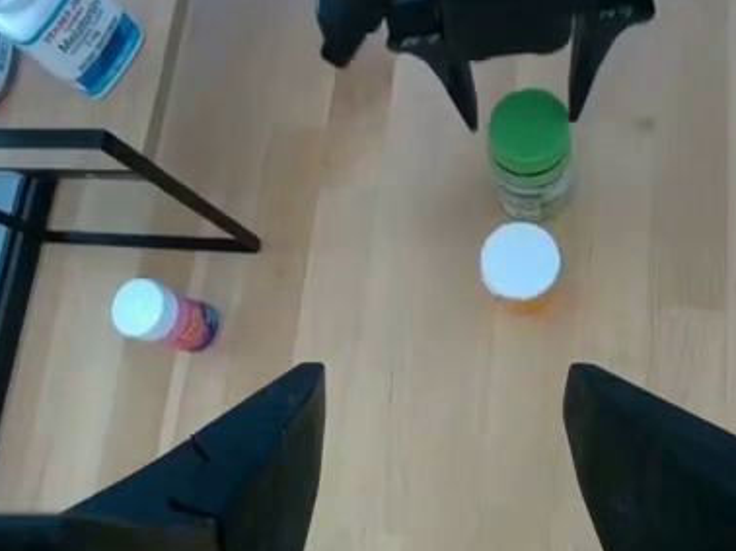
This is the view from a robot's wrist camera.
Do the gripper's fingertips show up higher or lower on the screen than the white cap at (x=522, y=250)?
Lower.
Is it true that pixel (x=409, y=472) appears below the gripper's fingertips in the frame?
Yes.
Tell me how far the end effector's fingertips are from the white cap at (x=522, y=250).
269 mm.
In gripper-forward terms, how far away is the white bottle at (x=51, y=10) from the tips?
231 mm.
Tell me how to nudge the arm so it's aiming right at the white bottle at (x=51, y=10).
Left: 172 mm; up: 80 mm.
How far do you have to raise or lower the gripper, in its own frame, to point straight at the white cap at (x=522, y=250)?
Down: 47 mm.
